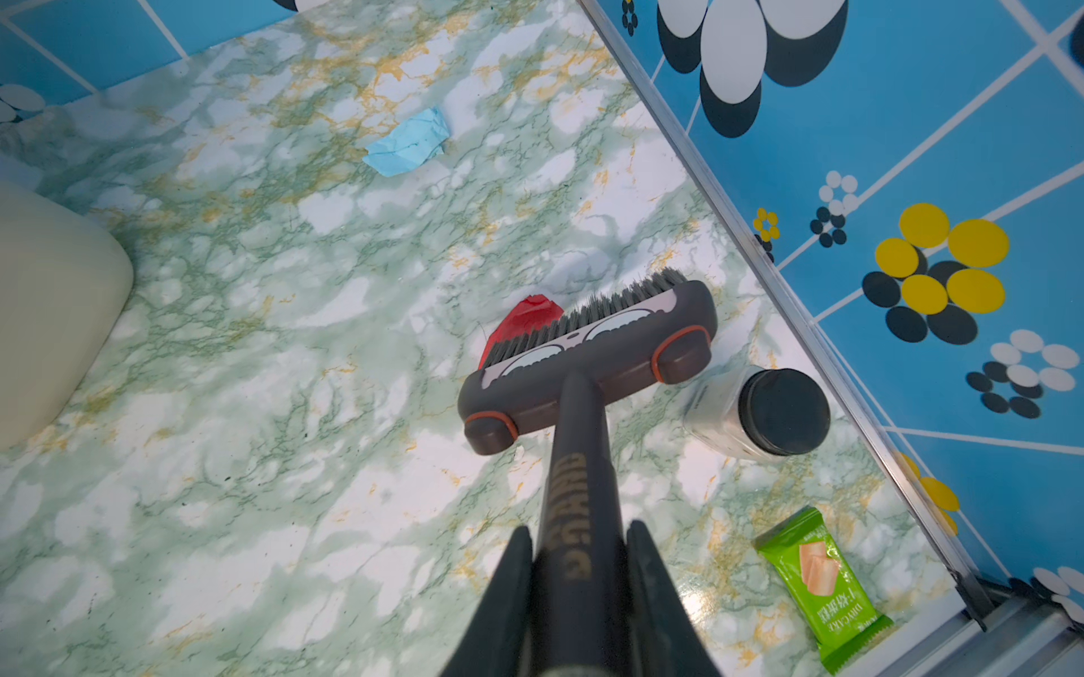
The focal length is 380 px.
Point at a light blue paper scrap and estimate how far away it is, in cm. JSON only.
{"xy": [407, 145], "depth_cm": 33.9}
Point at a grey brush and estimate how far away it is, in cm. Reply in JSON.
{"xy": [585, 362], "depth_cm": 16.2}
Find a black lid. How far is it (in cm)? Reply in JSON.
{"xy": [757, 418], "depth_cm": 19.6}
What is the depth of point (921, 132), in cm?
22.9
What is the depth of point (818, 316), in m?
0.357
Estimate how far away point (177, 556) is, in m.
0.271
